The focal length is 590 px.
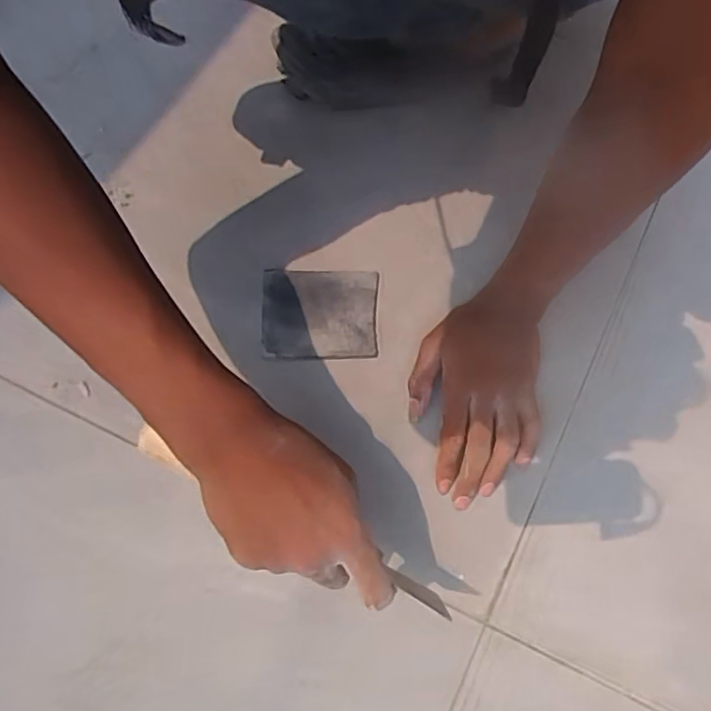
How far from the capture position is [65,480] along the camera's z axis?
1.623ft

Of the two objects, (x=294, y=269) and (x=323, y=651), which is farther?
(x=294, y=269)

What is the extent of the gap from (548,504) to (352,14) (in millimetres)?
422

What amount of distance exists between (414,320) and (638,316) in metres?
0.207

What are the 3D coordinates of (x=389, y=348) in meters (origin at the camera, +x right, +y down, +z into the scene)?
(0.033, -0.005, 0.520)

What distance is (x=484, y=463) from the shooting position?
447 millimetres

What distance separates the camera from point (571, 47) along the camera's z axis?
56.7 centimetres

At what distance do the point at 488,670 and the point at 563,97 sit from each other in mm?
532

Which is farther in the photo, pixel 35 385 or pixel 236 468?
pixel 35 385

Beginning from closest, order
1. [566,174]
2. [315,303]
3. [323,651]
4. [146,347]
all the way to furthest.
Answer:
[146,347] → [566,174] → [323,651] → [315,303]

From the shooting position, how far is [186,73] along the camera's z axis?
0.656 metres

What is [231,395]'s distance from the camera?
33.8cm

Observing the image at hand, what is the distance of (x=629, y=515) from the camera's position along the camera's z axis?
0.447 metres

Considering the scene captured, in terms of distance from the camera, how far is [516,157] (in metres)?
0.608

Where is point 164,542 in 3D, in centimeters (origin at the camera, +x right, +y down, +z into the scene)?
(-14.3, 14.4, 46.9)

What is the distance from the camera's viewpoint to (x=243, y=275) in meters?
0.560

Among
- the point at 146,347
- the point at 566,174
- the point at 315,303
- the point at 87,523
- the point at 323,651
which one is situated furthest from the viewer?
the point at 315,303

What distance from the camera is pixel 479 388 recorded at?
46.2cm

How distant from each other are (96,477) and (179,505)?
70 mm

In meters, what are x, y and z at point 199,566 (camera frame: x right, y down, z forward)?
(-0.115, 0.161, 0.461)

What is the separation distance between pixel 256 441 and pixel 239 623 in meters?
0.182

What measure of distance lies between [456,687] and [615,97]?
1.306ft

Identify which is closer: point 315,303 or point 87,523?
point 87,523
